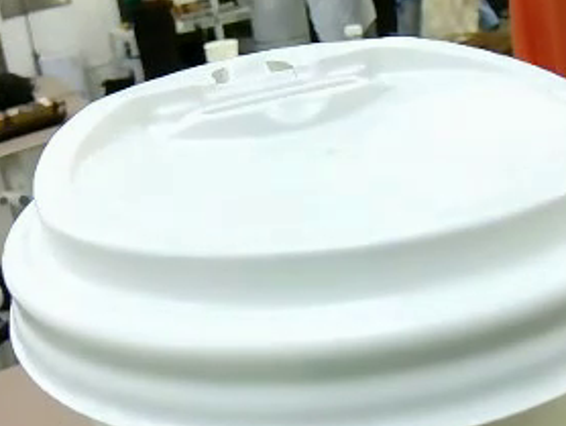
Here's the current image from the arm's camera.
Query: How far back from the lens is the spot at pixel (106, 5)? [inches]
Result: 243 in or so.
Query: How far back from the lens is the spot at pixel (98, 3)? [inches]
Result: 242 in or so.
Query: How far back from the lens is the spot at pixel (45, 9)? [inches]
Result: 235 in or so.
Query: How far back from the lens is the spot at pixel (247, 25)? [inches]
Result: 213 in or so.
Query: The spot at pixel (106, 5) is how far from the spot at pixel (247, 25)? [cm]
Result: Approximately 153 cm.
